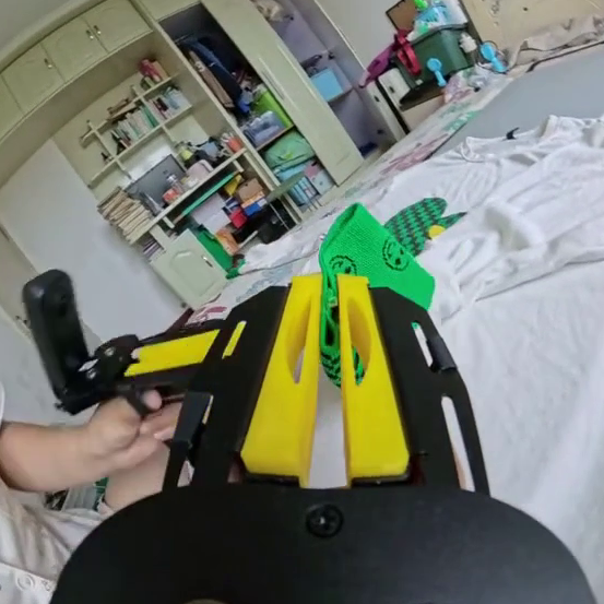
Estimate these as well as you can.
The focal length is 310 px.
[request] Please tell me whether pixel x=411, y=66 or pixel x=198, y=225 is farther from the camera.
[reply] That's pixel x=198, y=225.
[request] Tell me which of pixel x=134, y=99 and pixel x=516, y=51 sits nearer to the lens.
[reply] Pixel x=516, y=51, it seems.
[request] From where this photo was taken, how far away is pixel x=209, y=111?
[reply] About 4.2 m from the camera.
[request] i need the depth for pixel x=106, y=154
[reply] Around 4.4 m.
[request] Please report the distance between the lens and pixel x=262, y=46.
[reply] Approximately 3.9 m.
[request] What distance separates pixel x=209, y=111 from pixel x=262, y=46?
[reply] It's about 1.4 m.
